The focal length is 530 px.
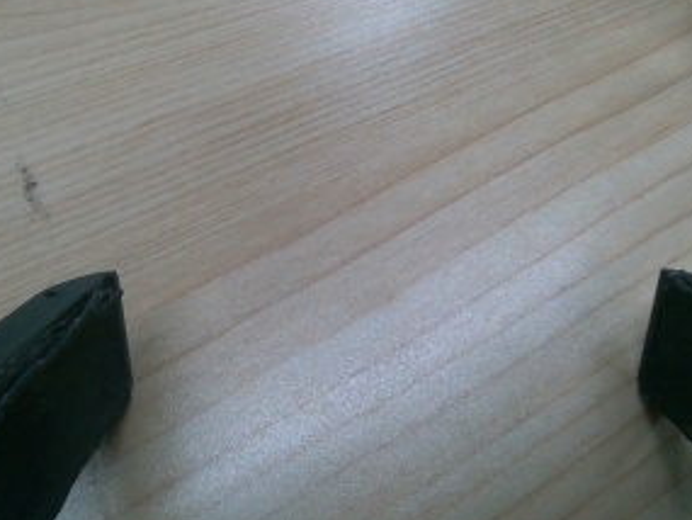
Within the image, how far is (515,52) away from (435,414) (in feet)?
0.31

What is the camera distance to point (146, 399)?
0.308 ft

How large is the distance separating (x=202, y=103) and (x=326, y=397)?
7.5 centimetres

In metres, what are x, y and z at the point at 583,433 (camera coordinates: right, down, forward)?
(0.043, 0.032, 0.097)

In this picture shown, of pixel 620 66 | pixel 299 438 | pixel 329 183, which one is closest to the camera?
pixel 299 438

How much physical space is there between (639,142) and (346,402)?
92 mm

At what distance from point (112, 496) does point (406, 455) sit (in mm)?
51

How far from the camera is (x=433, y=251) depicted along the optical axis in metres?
0.11

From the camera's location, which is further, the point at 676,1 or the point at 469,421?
the point at 676,1

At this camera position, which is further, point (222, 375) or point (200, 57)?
point (200, 57)

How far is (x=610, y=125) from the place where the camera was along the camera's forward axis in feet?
0.42

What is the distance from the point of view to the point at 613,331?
10.5cm

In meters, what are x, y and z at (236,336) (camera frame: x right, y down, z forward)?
(-0.021, 0.015, 0.100)

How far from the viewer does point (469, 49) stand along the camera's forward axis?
13.5 cm

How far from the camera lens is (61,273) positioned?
0.10 meters

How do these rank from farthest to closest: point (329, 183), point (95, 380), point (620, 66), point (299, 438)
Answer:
point (620, 66) → point (329, 183) → point (299, 438) → point (95, 380)

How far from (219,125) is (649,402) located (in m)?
0.10

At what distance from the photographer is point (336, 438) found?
0.306 ft

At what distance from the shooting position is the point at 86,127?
11.9 cm

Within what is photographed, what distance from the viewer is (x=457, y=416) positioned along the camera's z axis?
9.6 cm

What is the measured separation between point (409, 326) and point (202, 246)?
4.5 cm

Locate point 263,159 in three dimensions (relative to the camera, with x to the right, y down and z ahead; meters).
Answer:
(-0.019, -0.023, 0.117)

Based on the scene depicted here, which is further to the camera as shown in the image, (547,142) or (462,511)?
(547,142)
